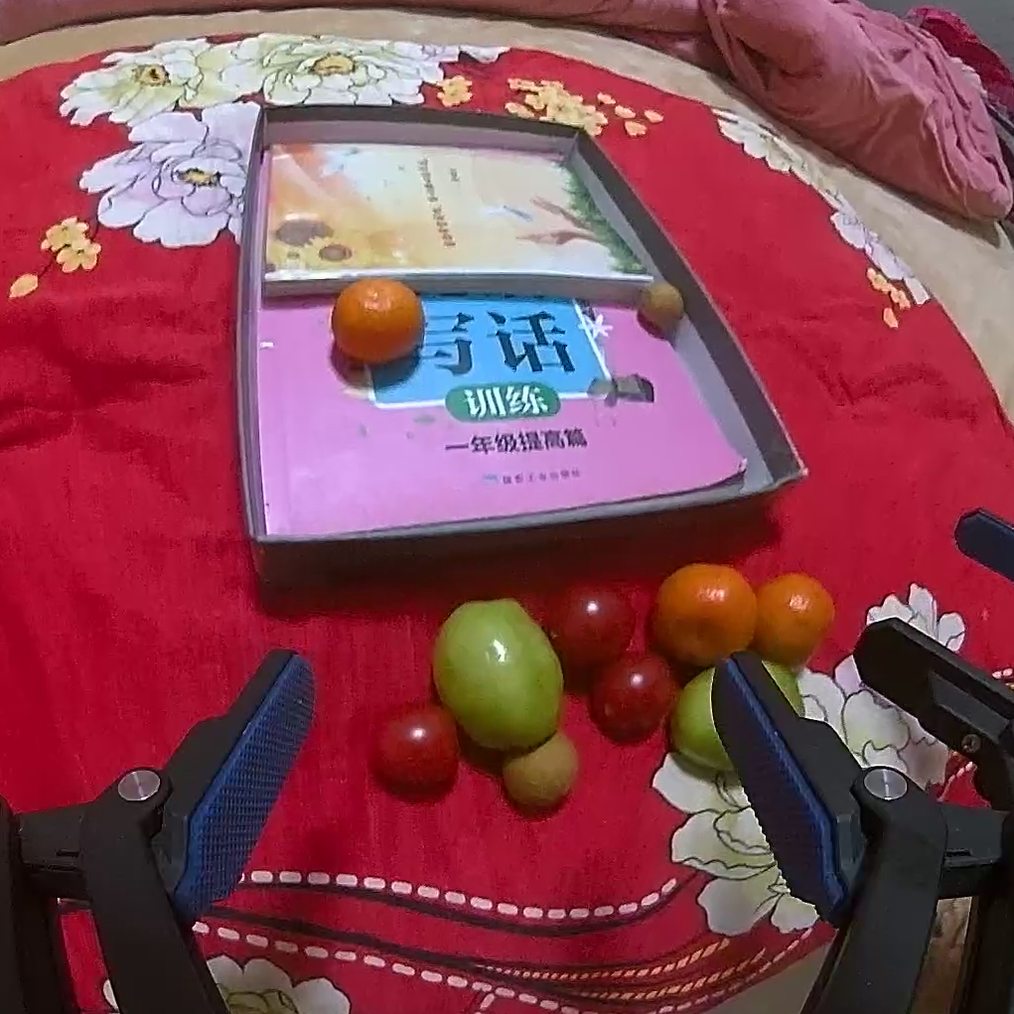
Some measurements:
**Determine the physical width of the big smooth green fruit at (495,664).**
I'd put it at 4.1 cm.

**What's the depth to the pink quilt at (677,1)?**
61.5 cm or so.

